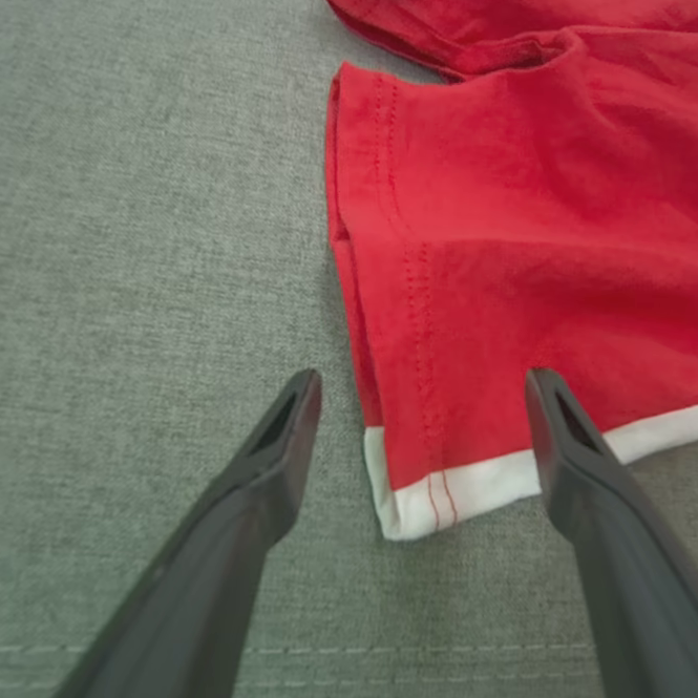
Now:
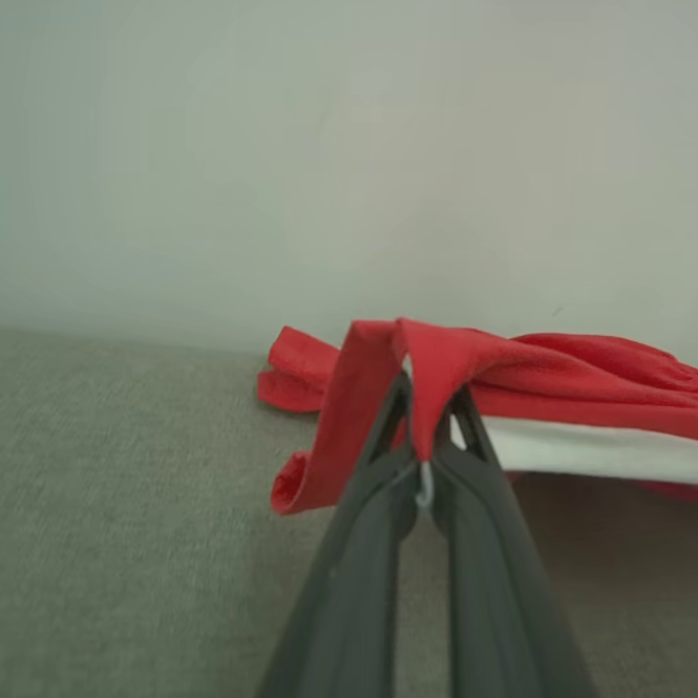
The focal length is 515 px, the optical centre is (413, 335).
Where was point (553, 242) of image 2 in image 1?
out of view
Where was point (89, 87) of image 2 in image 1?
out of view
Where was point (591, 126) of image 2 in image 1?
out of view
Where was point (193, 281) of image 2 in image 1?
out of view
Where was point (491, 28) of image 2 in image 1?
out of view
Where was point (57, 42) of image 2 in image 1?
out of view
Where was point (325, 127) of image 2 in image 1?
out of view
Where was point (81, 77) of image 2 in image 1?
out of view
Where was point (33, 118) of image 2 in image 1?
out of view
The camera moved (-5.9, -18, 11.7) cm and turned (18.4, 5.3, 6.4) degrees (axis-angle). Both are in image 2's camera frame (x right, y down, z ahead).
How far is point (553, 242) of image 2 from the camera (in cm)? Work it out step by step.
Match in image 1: out of view, so can't triangulate
Estimated depth ≈ 44.5 cm
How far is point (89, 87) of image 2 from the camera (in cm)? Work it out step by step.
Match in image 1: out of view, so can't triangulate
Estimated depth ≈ 31.2 cm
